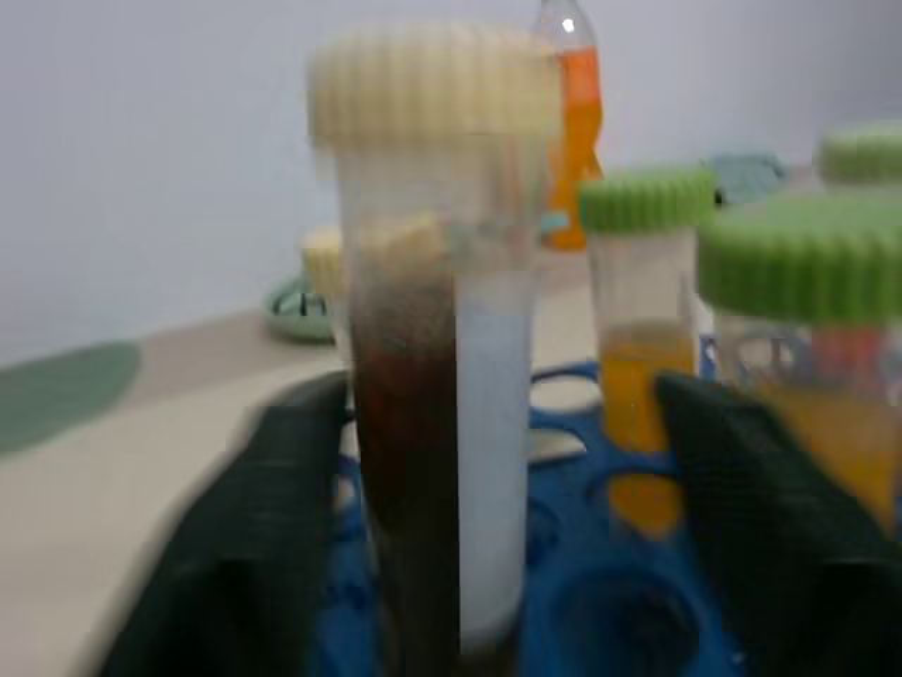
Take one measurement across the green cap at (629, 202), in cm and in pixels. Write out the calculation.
True size ≈ 3.3 cm
Edges: (581, 208), (715, 192)
Size in the image = √((715 - 581)² + (208 - 192)²) = 135 px
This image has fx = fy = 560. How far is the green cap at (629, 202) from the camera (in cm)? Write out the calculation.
Distance from the camera = focal length · true size / size in the image = 560 · 3.3 / 135 = 13.7 cm
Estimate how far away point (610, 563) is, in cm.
12.6
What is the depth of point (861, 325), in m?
0.08
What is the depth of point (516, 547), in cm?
9.5
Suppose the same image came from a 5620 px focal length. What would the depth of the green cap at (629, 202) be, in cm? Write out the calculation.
Distance from the camera = focal length · true size / size in the image = 5620 · 3.3 / 135 = 137.4 cm
